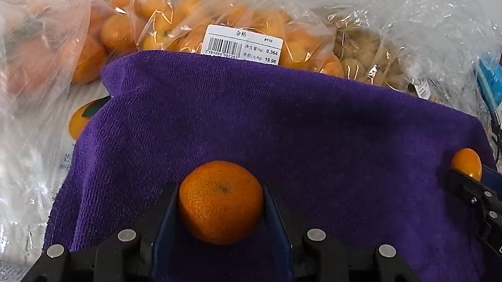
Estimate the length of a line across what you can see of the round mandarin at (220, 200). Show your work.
True size ≈ 3.9 cm
Edge pixels: (220, 160), (220, 245)
Size in pixels = 245 - 160 = 85 px
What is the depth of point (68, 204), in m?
0.094
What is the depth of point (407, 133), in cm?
15.9
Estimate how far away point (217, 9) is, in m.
0.176
